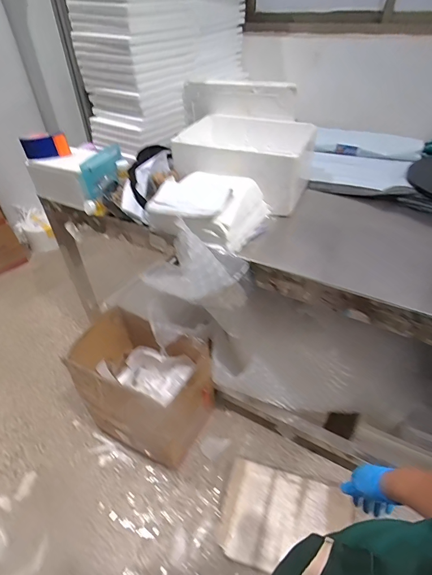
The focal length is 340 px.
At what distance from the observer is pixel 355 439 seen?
4.117 ft

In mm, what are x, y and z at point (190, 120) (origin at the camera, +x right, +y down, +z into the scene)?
(-100, -666, 1351)

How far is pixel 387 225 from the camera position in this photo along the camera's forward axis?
128.1 cm

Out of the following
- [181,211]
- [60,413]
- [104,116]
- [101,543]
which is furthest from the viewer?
[60,413]

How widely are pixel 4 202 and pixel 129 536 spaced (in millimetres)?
2217

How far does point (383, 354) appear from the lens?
116.9 cm

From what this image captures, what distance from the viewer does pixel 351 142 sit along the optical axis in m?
1.441

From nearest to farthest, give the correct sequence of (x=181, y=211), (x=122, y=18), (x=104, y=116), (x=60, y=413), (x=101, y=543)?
(x=181, y=211) → (x=122, y=18) → (x=101, y=543) → (x=104, y=116) → (x=60, y=413)

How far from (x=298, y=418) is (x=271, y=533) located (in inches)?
15.61

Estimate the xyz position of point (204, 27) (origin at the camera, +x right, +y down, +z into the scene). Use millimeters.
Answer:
(-49, -1168, 1522)

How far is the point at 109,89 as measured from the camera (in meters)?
1.195

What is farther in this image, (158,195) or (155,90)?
(155,90)

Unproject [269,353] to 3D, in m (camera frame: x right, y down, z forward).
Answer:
(0.188, 0.234, 1.192)

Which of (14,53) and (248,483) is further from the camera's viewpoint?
(14,53)

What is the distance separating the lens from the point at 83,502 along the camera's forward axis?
123.0cm

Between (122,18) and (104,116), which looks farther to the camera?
(104,116)

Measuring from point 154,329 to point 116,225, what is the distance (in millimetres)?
379

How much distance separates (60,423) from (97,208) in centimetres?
94.3

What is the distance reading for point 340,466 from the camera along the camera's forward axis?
1.289 m

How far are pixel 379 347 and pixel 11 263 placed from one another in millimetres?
2111

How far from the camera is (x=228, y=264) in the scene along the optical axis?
3.074 ft

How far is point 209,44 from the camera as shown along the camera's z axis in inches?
62.07

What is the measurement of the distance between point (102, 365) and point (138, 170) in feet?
2.501
